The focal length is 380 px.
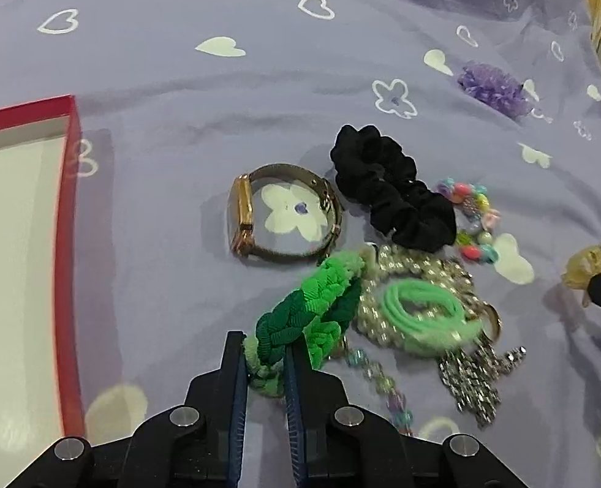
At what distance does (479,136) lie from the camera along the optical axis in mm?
289

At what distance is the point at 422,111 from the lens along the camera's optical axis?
0.291 m

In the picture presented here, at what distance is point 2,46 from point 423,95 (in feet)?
1.181

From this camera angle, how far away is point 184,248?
17.8 cm

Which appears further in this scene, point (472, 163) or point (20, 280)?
point (472, 163)

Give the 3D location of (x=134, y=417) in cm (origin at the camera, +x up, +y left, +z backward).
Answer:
(-7.0, 6.5, -12.9)

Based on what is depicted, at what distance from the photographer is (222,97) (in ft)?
0.766

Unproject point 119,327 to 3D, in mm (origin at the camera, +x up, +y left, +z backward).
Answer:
(-36, 78, -148)

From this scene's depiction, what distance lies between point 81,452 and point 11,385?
0.334ft

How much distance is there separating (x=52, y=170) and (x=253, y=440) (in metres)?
0.183

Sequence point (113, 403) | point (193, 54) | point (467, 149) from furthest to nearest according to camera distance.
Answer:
1. point (467, 149)
2. point (193, 54)
3. point (113, 403)

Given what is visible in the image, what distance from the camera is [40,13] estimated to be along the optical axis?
22.3cm

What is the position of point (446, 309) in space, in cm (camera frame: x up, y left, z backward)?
(-3.2, -7.2, -17.5)

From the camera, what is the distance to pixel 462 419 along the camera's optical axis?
0.527ft

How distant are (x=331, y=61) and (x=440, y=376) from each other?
248 mm

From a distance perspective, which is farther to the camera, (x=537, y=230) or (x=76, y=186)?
(x=537, y=230)

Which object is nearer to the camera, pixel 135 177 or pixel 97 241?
pixel 97 241

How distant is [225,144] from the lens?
217 millimetres

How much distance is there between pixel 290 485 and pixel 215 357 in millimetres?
63

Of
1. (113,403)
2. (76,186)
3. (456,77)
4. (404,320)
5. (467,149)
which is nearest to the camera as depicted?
(113,403)

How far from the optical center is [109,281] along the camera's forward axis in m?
0.159

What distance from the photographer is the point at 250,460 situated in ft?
0.428

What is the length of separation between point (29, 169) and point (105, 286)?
0.100m
